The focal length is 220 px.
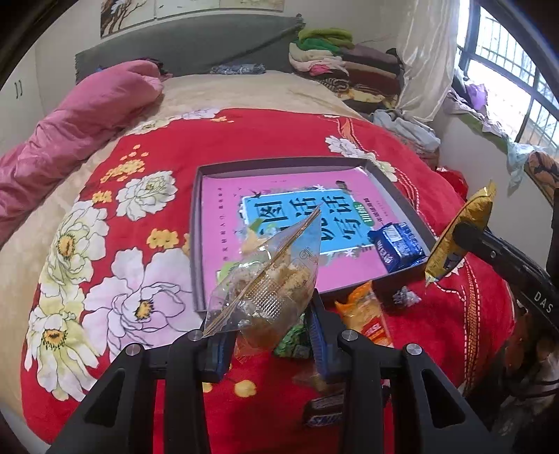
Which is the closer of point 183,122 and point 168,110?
point 183,122

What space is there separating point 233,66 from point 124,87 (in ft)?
4.312

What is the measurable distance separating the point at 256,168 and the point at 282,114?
33.9cm

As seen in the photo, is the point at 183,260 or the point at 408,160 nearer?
the point at 183,260

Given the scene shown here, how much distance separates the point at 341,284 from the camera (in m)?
0.225

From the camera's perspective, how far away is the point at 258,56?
4.534 ft

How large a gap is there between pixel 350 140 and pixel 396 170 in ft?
0.518

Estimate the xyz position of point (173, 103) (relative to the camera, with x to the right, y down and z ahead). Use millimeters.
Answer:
(-411, -546, 673)

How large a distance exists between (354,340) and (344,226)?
0.737ft

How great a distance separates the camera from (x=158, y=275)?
21.4cm

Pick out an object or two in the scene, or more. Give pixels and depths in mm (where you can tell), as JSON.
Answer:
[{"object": "blue packet", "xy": [398, 244], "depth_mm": 232}, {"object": "gold packet", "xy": [473, 211]}, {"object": "grey tray", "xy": [280, 162], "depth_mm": 337}, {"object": "green packet", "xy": [293, 342], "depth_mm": 177}, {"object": "small silvery candy", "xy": [404, 297], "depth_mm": 199}, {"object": "pink quilt", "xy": [80, 115]}]

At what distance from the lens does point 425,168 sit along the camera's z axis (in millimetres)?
426

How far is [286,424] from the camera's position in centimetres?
13.5

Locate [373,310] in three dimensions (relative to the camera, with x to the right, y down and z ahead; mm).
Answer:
(86, 62, 168)

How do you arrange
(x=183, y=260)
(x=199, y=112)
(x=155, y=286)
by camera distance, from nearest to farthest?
(x=155, y=286)
(x=183, y=260)
(x=199, y=112)

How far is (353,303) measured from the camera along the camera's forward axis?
17.2 cm

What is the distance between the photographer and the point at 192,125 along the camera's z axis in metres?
0.461

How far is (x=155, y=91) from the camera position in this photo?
0.639 meters
